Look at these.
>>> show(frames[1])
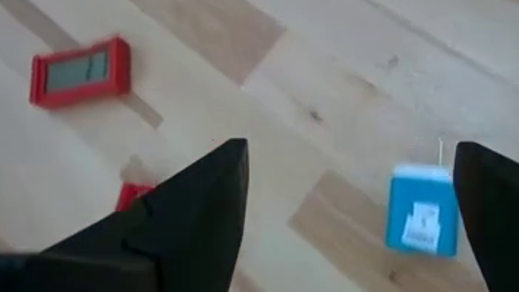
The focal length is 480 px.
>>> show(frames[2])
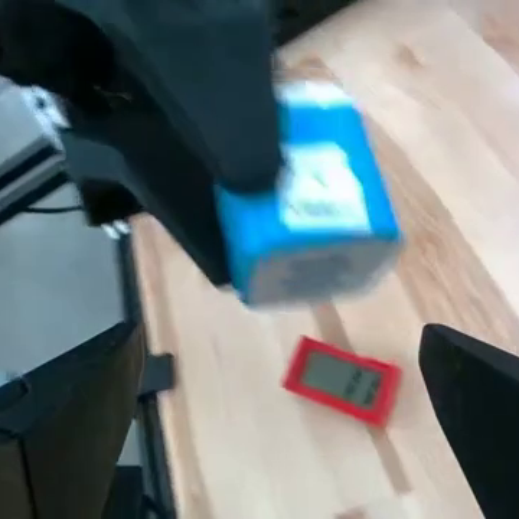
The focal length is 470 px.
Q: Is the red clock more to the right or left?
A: Right.
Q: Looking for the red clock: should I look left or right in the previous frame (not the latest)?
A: Left.
